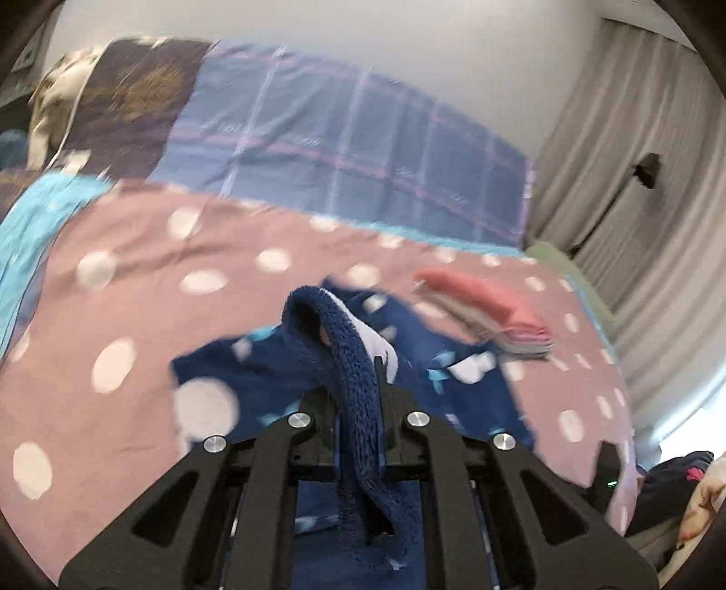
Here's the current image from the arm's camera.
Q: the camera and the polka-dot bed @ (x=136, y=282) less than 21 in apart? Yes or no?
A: Yes.
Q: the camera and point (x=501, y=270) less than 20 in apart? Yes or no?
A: No.
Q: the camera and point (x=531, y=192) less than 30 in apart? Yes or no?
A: No.
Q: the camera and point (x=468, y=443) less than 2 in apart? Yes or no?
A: No.
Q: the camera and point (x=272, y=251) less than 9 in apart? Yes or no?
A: No.
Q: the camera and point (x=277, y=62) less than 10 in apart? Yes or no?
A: No.
